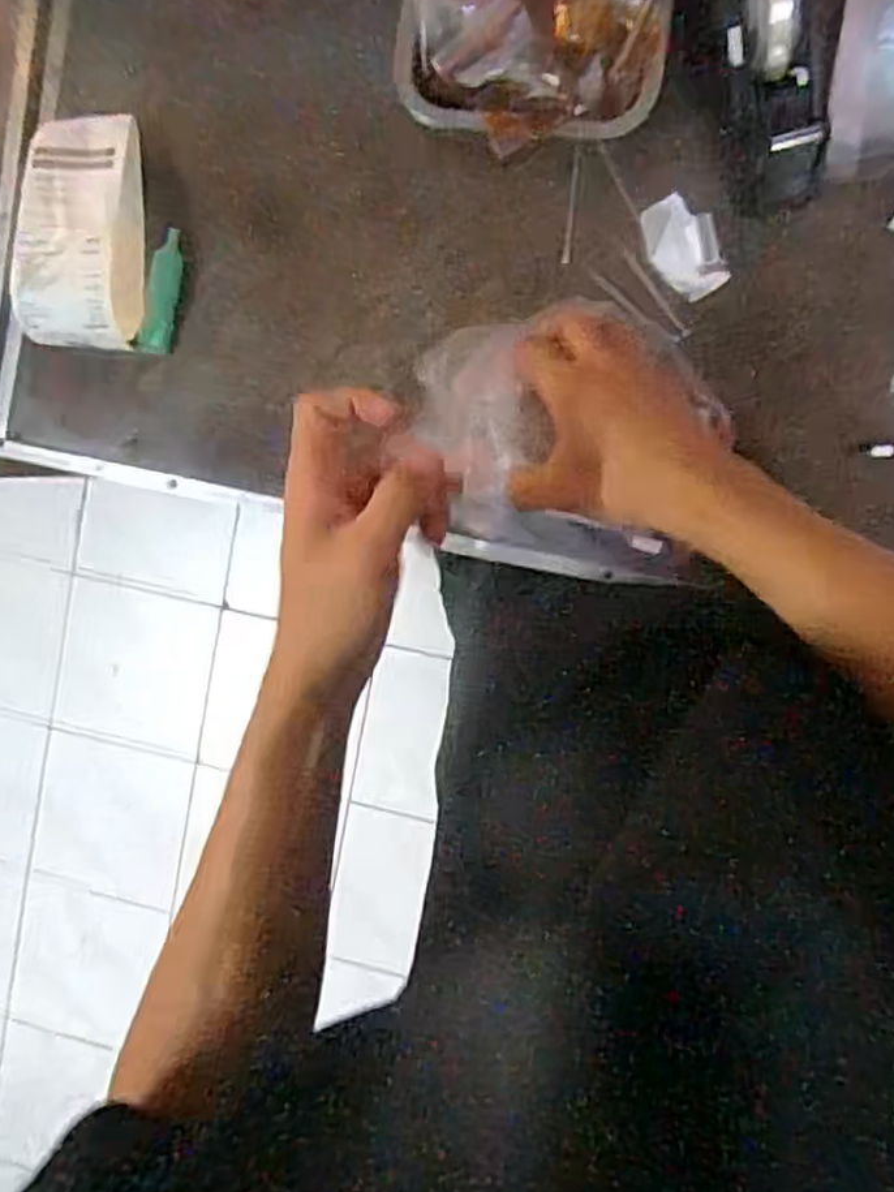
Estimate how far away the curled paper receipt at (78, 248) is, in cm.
67.5
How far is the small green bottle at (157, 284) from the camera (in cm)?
69.0
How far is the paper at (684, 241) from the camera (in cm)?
63.5
